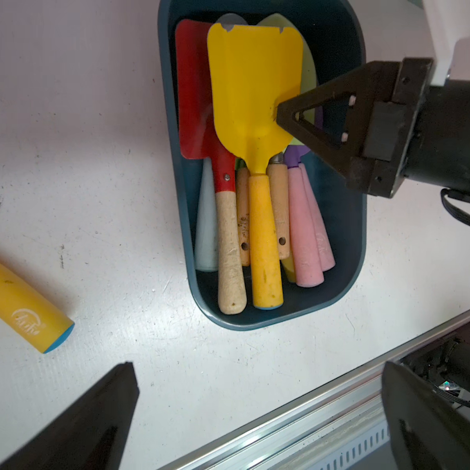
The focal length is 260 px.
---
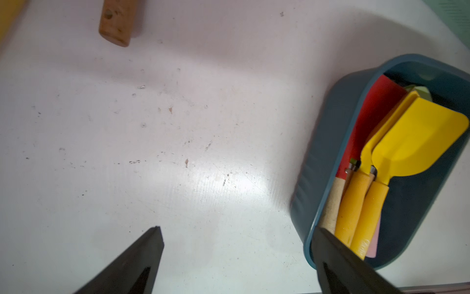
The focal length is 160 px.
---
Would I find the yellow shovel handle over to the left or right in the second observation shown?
right

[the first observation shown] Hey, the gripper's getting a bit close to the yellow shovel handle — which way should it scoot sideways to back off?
right

